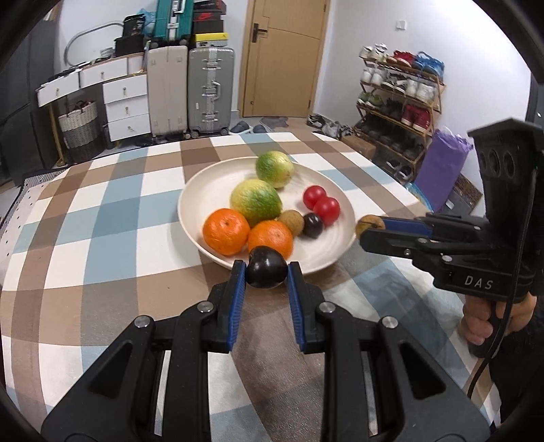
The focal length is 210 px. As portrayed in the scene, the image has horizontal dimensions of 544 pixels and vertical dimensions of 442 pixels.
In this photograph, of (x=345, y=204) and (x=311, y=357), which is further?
(x=345, y=204)

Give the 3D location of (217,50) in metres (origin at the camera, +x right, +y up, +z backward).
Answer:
(-0.348, 1.156, -1.126)

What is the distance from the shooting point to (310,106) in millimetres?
2284

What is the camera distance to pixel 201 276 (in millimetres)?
176

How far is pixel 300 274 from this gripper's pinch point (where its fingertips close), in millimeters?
29

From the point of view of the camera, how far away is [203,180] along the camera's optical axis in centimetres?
25.6

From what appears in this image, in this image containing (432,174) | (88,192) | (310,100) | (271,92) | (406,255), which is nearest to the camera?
(406,255)

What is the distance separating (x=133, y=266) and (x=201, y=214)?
95mm

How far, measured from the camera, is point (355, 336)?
6.1 centimetres

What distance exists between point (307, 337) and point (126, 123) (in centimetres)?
171.6

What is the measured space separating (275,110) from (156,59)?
1.450 m

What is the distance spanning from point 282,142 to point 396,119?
1286mm

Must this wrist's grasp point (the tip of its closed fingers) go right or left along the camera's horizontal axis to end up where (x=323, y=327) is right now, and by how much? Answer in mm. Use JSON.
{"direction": "right", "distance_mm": 23}

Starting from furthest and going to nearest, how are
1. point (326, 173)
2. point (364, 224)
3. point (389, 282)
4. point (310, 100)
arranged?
point (310, 100) > point (326, 173) > point (389, 282) > point (364, 224)

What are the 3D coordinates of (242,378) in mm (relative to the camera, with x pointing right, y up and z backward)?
(-16, -117, -113)

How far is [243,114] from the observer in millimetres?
2059

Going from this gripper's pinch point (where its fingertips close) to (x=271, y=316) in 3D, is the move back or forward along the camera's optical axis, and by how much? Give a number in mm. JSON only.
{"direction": "forward", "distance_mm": 24}

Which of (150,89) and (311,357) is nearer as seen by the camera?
(311,357)

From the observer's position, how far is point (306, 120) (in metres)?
2.290

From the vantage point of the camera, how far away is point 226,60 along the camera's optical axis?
1.198m

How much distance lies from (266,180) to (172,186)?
13.3cm

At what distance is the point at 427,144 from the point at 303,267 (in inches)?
60.18

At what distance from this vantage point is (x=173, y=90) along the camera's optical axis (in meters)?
1.224

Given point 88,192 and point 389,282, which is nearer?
point 389,282

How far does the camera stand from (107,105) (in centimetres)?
103.7

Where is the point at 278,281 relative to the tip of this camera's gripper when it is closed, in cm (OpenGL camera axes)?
(0.8, -0.5, 1.3)

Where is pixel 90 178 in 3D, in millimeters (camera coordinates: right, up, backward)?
(-310, 61, -268)
